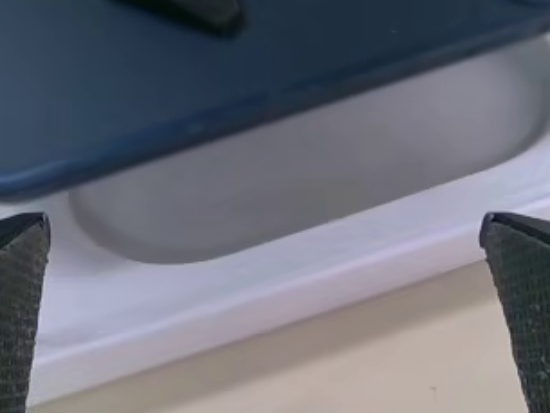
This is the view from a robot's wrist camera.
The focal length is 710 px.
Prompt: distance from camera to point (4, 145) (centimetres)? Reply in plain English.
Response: The range from the camera to point (4, 145) is 12.8 cm.

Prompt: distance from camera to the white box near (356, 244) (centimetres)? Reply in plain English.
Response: The range from the camera to the white box near (356, 244) is 17.5 cm.

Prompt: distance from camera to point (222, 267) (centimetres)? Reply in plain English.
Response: The range from the camera to point (222, 267) is 17.0 cm.

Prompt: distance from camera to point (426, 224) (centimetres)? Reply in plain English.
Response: The range from the camera to point (426, 224) is 17.5 cm.

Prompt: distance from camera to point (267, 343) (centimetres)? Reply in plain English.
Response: The range from the camera to point (267, 343) is 16.5 cm.

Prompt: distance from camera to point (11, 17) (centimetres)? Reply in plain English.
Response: The range from the camera to point (11, 17) is 13.7 cm.

